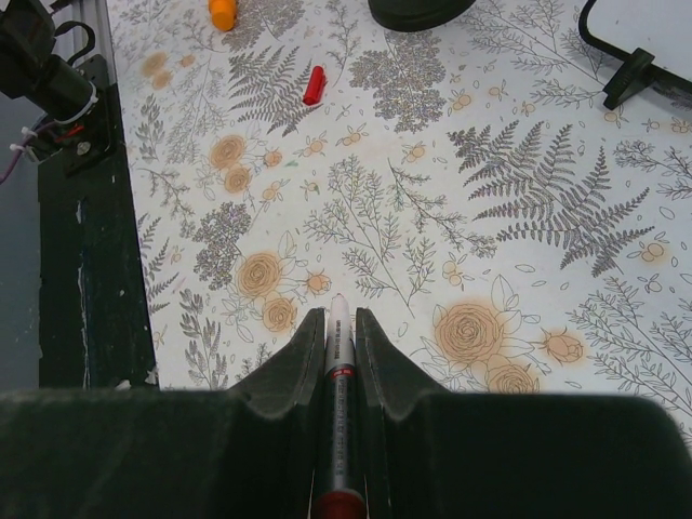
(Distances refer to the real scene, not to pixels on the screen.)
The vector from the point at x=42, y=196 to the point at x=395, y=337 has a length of 463 millimeters.
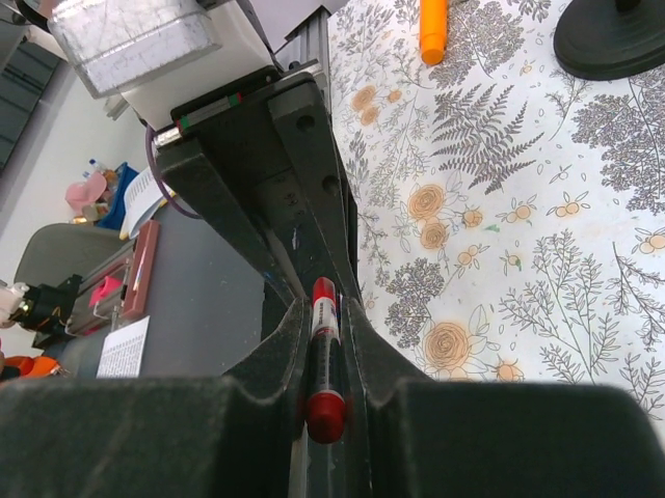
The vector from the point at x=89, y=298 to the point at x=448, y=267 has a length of 859 millimeters.
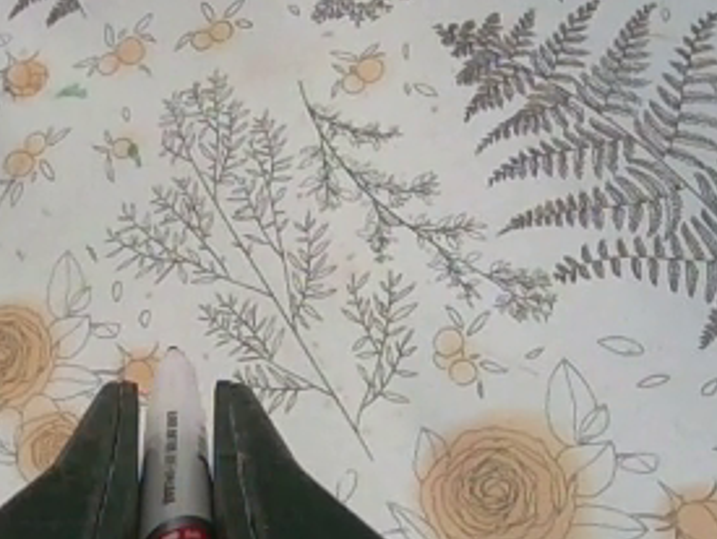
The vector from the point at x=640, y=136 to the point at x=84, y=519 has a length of 282 millimeters.
